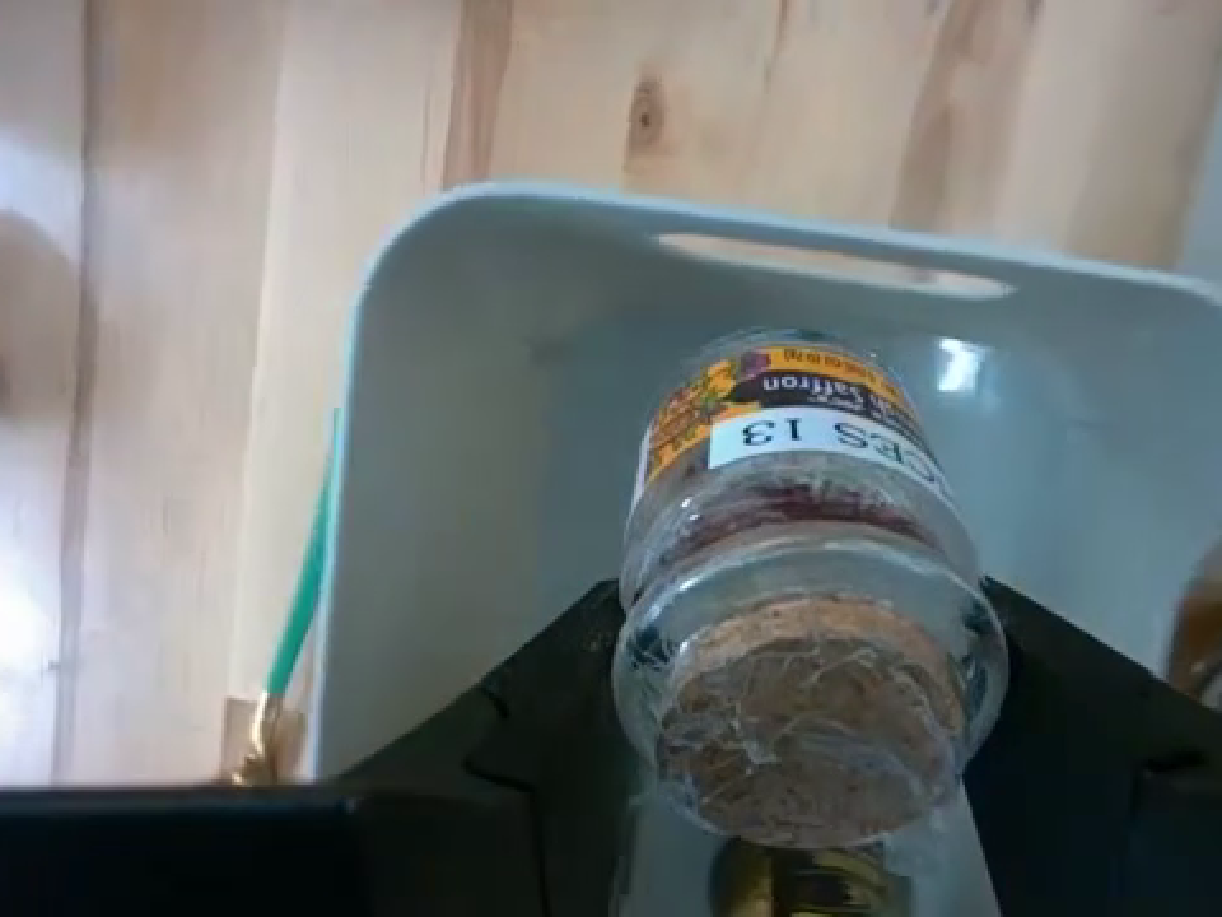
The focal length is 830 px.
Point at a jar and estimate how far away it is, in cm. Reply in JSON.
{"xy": [810, 653], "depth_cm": 7.4}
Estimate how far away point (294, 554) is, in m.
0.214
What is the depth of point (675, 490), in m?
0.089
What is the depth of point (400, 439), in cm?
13.9
